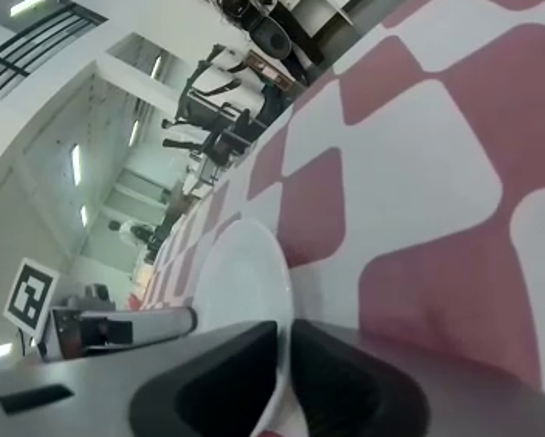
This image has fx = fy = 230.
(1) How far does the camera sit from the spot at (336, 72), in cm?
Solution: 20.3
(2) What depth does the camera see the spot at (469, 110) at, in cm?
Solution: 8.0
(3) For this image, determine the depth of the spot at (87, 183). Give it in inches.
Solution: 175.5
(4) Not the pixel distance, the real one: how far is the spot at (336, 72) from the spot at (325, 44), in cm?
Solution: 300.4
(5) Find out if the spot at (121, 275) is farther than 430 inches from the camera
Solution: No
